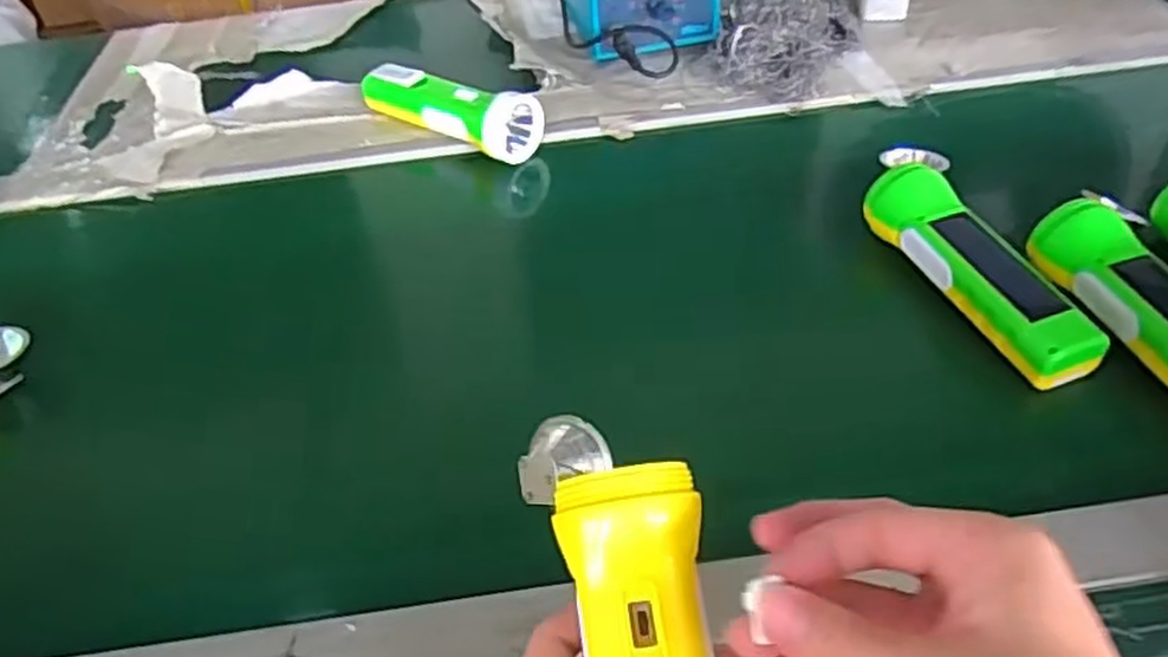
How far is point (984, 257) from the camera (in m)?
0.47
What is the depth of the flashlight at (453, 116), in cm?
68.8
